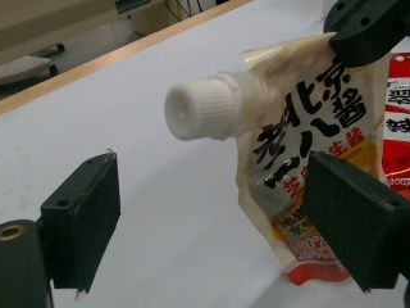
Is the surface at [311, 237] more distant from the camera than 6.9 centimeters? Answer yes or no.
Yes.
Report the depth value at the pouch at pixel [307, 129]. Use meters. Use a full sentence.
In camera coordinates, the pouch at pixel [307, 129] has a depth of 0.129 meters.
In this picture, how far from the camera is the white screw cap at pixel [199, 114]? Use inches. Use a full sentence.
The depth of the white screw cap at pixel [199, 114] is 3.5 inches.
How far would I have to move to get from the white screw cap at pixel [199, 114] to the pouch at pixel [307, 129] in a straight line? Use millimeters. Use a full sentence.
The white screw cap at pixel [199, 114] and the pouch at pixel [307, 129] sit about 63 millimeters from each other.
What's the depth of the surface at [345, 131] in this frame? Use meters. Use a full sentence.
In camera coordinates, the surface at [345, 131] has a depth of 0.135 meters.
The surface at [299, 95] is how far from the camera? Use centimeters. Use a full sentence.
The surface at [299, 95] lies at roughly 11.9 centimeters from the camera.
